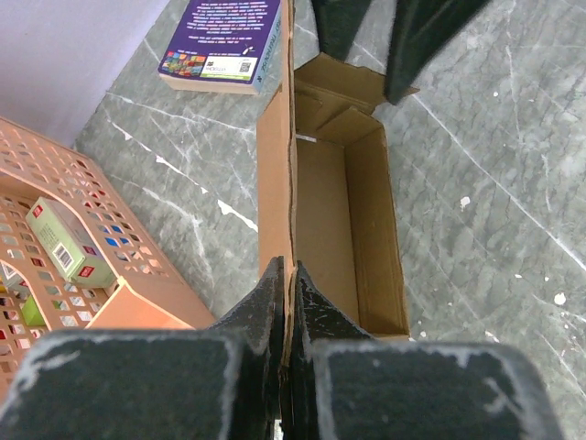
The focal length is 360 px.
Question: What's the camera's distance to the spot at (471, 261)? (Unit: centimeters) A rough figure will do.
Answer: 28 centimeters

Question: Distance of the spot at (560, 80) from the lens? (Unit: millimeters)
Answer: 285 millimeters

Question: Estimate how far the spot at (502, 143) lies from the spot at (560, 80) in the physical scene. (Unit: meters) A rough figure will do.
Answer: 0.07 meters

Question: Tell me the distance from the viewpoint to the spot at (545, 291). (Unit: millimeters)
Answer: 254 millimeters

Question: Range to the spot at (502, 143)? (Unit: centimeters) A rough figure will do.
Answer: 29 centimeters

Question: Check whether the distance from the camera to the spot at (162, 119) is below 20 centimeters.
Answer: no

